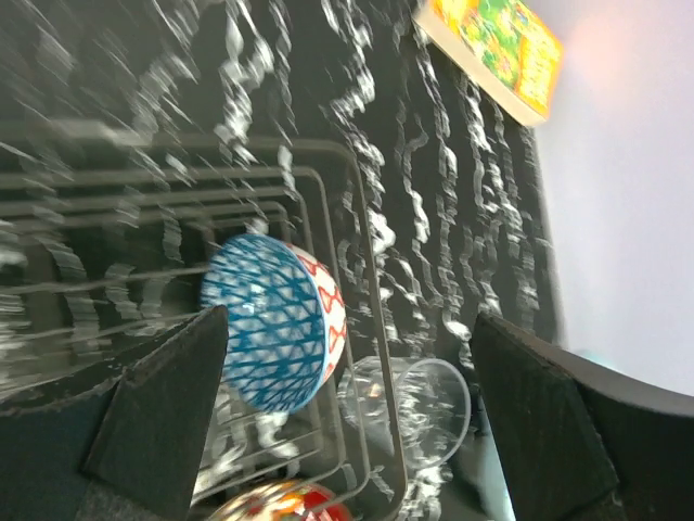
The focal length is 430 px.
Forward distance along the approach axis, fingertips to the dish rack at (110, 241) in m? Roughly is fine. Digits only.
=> 0.13
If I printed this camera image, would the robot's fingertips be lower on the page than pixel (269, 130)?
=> yes
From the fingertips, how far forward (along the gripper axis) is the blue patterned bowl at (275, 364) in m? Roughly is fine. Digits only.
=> 0.04
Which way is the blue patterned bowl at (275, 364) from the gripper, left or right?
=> left
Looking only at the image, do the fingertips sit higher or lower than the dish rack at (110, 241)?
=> lower
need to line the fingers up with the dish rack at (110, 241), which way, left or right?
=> left
